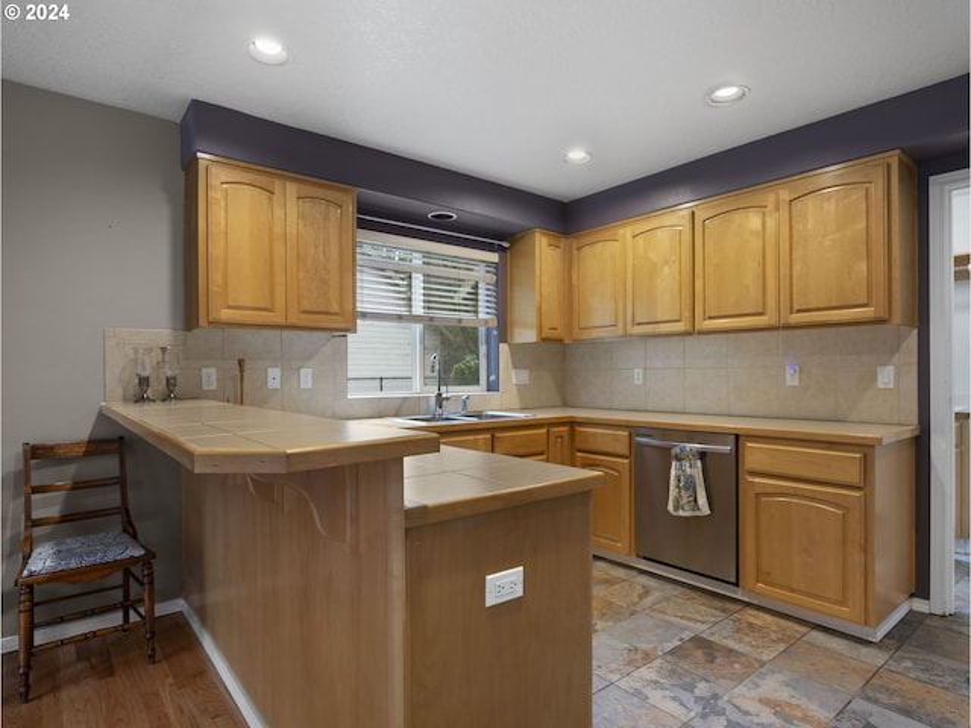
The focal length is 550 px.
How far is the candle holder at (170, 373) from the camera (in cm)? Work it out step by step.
Edge pixels: (168, 345), (171, 401)
Actual size ≈ 26.9 cm
Size in pixels = √((171 - 168)² + (401 - 345)²) = 56 px
Depth = focal length × actual size / size in pixels = 550 × 26.9 / 56 = 264.2 cm
